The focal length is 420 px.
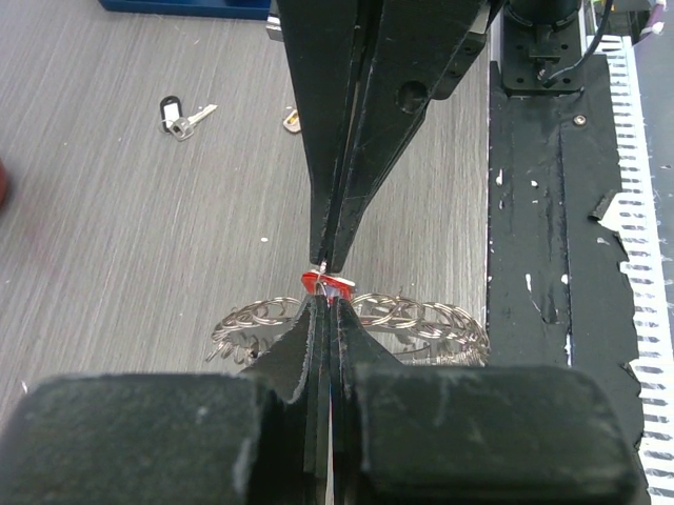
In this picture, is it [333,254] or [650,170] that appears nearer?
[333,254]

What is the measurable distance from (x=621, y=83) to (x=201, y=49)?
425 mm

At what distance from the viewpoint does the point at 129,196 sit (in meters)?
0.403

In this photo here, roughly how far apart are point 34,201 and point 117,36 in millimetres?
222

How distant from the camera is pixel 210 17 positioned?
47.5cm

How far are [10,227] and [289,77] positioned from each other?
1.050 ft

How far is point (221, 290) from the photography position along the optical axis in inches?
13.96

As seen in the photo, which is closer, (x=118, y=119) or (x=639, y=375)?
(x=639, y=375)

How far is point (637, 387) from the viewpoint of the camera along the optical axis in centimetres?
28.4

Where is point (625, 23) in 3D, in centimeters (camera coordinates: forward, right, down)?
(39.2, 27.5, -22.1)

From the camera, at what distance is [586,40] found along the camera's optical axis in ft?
1.285

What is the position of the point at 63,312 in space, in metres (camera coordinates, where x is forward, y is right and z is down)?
(0.369, -0.247, 0.053)

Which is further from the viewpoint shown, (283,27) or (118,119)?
(118,119)

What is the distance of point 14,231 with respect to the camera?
16.04 inches

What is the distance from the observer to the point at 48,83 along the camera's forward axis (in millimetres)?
474

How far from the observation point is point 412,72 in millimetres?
106

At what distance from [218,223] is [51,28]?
37.5 cm

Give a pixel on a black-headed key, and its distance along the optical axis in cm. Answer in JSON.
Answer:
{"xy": [171, 112], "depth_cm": 42.8}
